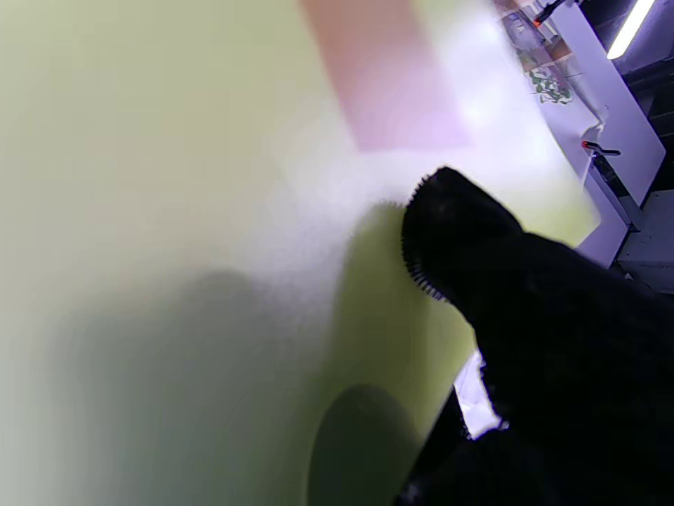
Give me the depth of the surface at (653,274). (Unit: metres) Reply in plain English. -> About 1.91 m from the camera.
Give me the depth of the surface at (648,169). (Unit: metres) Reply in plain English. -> About 2.15 m from the camera.
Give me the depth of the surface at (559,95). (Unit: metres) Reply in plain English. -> About 1.07 m from the camera.
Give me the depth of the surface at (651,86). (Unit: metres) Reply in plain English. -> About 2.76 m from the camera.
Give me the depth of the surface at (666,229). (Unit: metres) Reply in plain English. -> About 1.94 m from the camera.
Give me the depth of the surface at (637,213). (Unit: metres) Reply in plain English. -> About 2.10 m from the camera.
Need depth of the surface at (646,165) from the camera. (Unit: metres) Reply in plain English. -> Estimated at 2.14 m.
